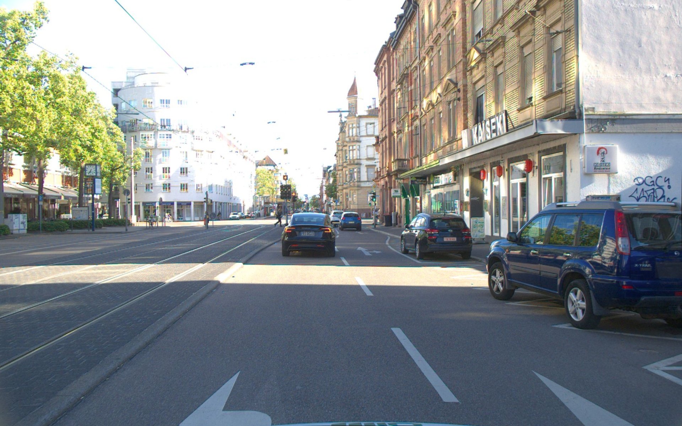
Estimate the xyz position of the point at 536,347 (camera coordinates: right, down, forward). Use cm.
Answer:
(226, 156, 682)

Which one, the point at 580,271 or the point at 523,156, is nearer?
the point at 580,271

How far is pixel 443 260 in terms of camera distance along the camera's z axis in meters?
18.8

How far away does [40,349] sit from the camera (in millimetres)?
6358

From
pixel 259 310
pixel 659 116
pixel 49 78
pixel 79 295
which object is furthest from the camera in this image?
pixel 49 78

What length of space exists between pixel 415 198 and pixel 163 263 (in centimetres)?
2947

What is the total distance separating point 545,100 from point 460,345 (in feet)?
48.3

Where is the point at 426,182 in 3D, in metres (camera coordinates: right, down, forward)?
(5.26, -1.69, 37.79)

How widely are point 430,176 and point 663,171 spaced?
67.0 feet

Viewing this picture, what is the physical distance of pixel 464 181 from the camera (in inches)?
1149

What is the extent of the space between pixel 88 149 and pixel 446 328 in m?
52.0

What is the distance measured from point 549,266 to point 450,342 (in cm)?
295

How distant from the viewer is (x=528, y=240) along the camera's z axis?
996cm

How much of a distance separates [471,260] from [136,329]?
13226mm

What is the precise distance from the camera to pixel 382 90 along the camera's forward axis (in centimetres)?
6031

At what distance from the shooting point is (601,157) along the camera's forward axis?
16782 mm

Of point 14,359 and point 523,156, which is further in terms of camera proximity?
point 523,156

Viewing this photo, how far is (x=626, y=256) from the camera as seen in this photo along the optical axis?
288 inches

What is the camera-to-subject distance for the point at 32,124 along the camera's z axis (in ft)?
125

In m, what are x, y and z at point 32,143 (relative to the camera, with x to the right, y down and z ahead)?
(-20.80, -4.18, 38.00)

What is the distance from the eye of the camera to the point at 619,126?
55.5 feet

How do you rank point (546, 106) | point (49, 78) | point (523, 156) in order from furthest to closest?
point (49, 78) > point (523, 156) > point (546, 106)

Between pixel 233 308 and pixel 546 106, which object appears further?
pixel 546 106
